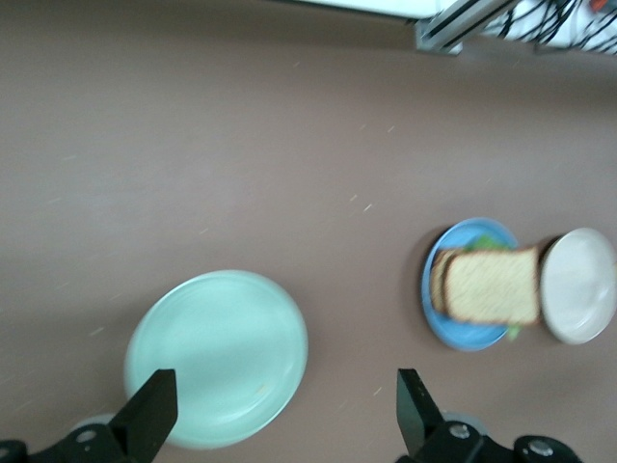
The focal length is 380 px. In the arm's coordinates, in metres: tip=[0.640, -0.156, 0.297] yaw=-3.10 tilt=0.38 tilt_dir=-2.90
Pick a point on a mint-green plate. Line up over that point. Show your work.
Mint-green plate: pixel (229, 330)
Spot straight below the gripper: (213, 286)
Error right in the picture ≈ 0.019 m
Error up in the picture ≈ -0.055 m
Picture right, in the arm's axes = (cos(yaw), sin(yaw)) = (cos(-3.10), sin(-3.10)) = (-0.999, -0.042)
Picture up, in the arm's axes = (-sin(yaw), cos(yaw)) = (0.042, -0.999)
Move = error right * picture right + error up * picture up = 0.019 * (-0.999, -0.042) + (-0.055) * (0.042, -0.999) = (-0.021, 0.054) m
New position = tip + move = (0.640, -0.156) + (-0.021, 0.054) = (0.619, -0.102) m
Length of the move = sqrt((-0.021)^2 + 0.054^2) = 0.058 m
Lined up before moving (within 0.02 m)? 0.058 >= 0.02, so no
